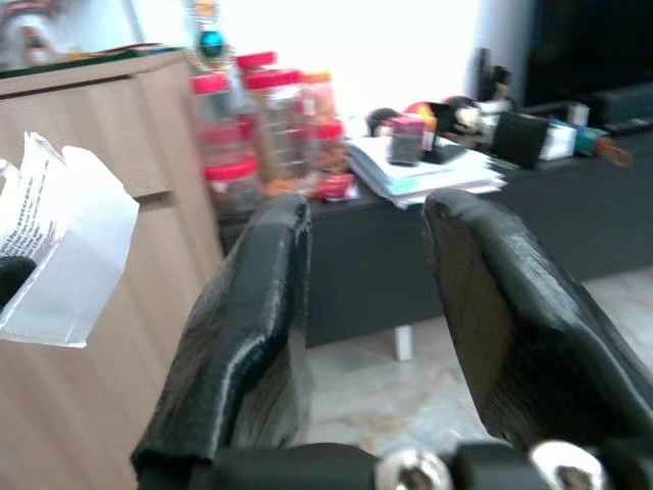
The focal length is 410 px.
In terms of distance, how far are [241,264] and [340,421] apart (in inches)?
32.33

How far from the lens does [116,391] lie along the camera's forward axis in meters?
0.498

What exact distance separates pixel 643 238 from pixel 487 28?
0.546m

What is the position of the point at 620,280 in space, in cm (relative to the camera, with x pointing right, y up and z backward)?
(66.9, -8.6, -93.3)

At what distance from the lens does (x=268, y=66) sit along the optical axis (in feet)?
2.533

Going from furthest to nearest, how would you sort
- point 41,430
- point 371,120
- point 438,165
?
point 371,120, point 438,165, point 41,430

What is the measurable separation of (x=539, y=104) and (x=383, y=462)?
99.1 cm

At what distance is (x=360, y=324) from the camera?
856 millimetres

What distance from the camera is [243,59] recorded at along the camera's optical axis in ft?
2.483

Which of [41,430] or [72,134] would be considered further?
[41,430]

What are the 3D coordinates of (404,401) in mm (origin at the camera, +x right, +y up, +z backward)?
(156, -317, -821)

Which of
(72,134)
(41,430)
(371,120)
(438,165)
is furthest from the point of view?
(371,120)

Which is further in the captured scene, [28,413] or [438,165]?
[438,165]

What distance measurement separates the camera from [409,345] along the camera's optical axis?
2.860 ft

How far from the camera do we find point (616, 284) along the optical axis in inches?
36.31

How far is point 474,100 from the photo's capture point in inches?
36.50

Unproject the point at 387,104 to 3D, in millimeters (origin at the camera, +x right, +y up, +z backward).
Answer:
(136, 306, -918)

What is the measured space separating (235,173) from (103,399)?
14.39 inches

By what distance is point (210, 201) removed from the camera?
653 mm

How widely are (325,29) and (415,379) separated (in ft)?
2.405

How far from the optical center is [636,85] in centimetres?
82.4

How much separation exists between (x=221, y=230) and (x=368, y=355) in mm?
432
